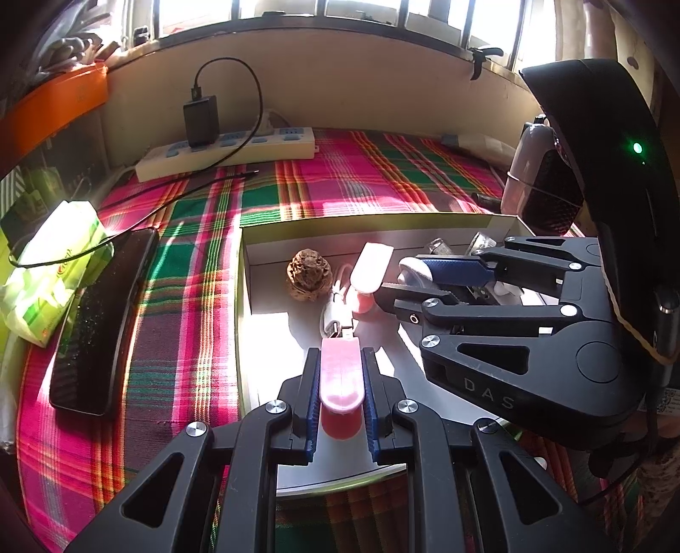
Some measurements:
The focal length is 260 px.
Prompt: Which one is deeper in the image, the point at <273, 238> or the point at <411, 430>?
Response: point at <273, 238>

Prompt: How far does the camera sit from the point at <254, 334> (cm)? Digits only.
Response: 14.3

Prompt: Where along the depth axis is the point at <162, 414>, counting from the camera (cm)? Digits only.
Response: 10.7

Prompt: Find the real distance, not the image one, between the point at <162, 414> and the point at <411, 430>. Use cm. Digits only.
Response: 12.7

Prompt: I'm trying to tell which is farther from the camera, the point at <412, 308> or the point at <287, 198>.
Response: point at <287, 198>

